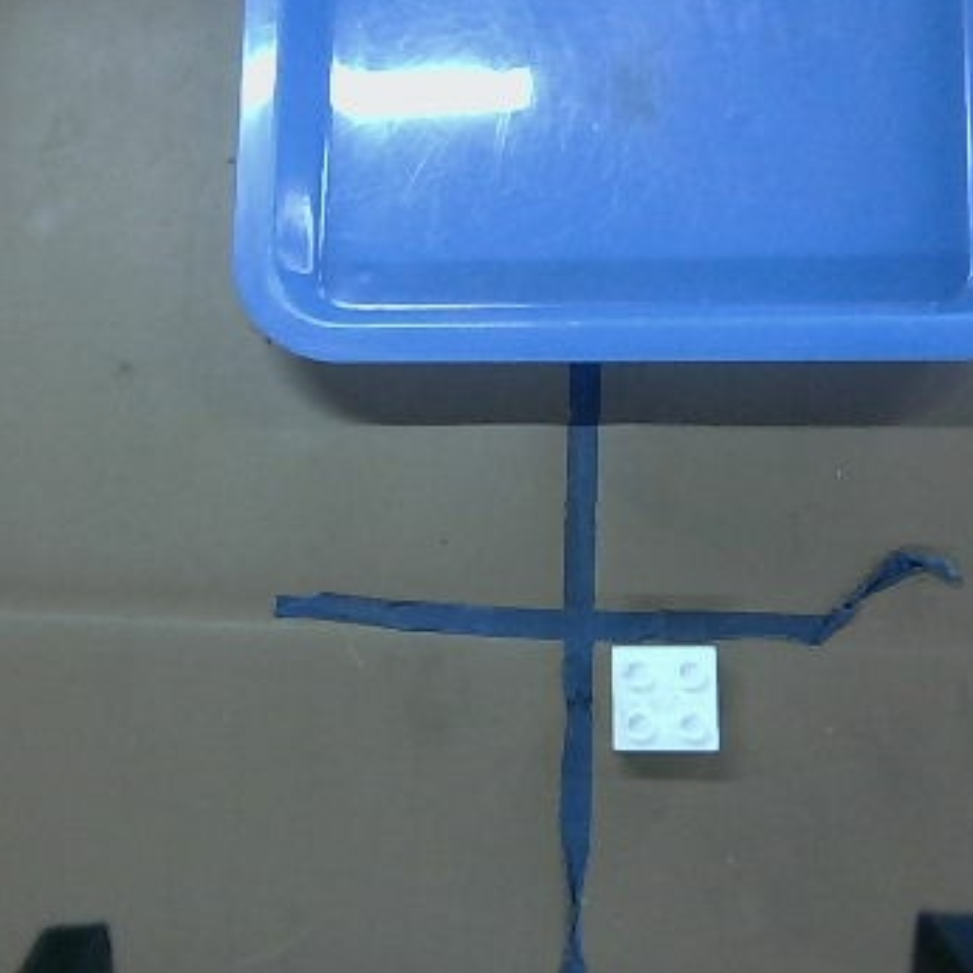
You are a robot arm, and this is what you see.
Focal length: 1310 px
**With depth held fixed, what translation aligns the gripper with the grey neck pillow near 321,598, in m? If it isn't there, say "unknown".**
unknown

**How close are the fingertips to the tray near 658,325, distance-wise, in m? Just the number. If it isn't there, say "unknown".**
0.272

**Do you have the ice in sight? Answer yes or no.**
no

